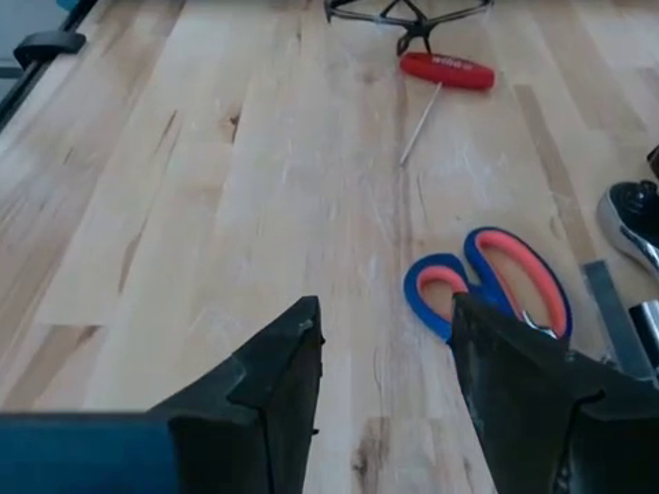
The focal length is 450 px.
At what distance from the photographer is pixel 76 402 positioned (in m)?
0.219

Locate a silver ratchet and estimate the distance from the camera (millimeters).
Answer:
(651,261), 238 millimeters

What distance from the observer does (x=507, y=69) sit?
37.3 cm

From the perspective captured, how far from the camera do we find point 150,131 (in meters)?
0.341

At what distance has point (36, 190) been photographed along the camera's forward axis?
1.009ft

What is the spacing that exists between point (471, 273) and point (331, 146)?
5.44 inches

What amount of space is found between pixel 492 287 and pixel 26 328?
9.99 inches

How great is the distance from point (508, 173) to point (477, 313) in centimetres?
23.8

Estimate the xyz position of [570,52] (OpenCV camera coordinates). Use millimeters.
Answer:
(213, -172, 384)

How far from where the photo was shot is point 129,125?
34.5 centimetres

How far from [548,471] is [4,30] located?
84.29 inches

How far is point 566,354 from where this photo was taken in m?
0.072

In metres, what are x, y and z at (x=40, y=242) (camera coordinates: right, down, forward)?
(-0.180, -0.003, 0.279)

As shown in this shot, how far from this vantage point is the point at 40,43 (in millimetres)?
407

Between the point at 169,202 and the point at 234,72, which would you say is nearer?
the point at 169,202

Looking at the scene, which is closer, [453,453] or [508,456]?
[508,456]

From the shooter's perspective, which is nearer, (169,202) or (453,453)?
(453,453)

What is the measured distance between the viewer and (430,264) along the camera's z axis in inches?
9.91
